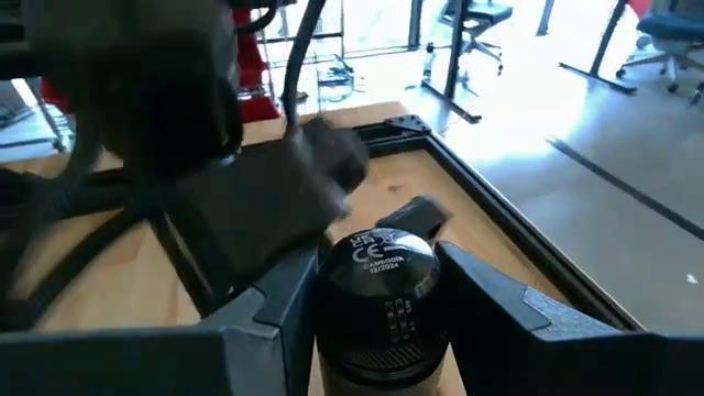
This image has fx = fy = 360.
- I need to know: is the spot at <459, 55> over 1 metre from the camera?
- Yep.
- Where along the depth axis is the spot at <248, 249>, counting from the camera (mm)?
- Around 111 millimetres.
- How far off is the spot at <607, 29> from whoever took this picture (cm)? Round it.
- Around 256 centimetres.
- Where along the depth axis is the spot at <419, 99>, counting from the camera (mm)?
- Around 2252 millimetres.
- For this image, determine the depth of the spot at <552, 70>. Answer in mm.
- Around 2512 millimetres.
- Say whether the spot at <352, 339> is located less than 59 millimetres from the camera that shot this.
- Nope.
